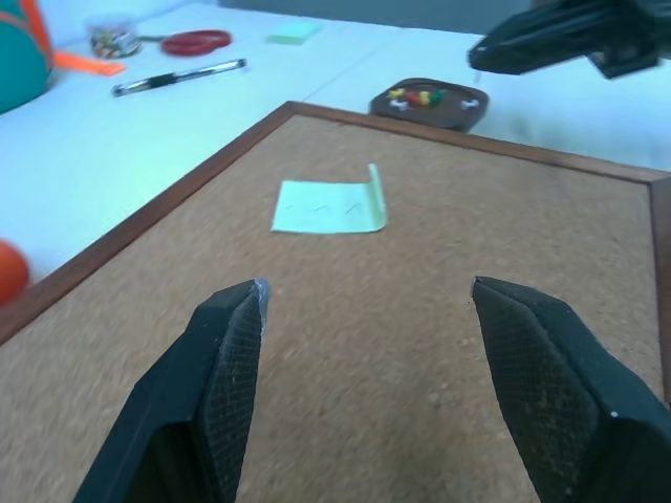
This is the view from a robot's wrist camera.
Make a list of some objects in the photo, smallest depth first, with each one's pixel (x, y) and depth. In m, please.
1. brown cork board: [374, 385]; 0.162 m
2. red ball: [14, 267]; 0.200 m
3. light green sticky note: [302, 206]; 0.249 m
4. dark brown tray: [449, 113]; 0.342 m
5. colorful push pin: [412, 97]; 0.363 m
6. colorful push pin: [396, 93]; 0.368 m
7. teal round container: [25, 70]; 0.407 m
8. orange strap: [37, 27]; 0.415 m
9. black pen: [167, 79]; 0.438 m
10. orange strap: [64, 60]; 0.498 m
11. clear glass jar: [110, 36]; 0.501 m
12. red scissors: [197, 42]; 0.532 m
13. green sticky note pad: [293, 33]; 0.551 m

